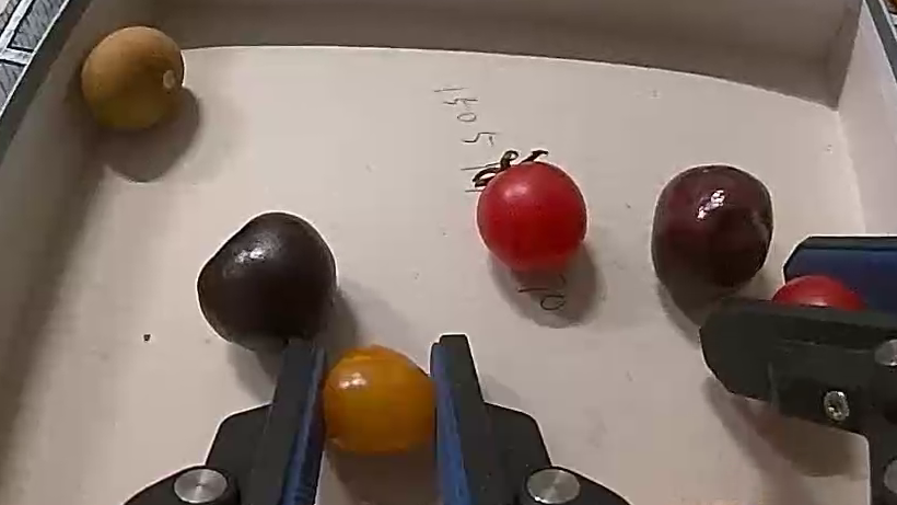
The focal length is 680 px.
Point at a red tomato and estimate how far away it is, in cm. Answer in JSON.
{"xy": [529, 216], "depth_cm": 12.8}
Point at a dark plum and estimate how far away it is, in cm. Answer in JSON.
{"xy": [268, 277], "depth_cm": 12.2}
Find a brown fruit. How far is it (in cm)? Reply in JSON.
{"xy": [129, 77], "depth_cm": 15.8}
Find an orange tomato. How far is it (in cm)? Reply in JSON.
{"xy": [377, 402], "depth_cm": 11.0}
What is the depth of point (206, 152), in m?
0.166
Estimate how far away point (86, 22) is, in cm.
16.3
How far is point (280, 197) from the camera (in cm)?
15.7
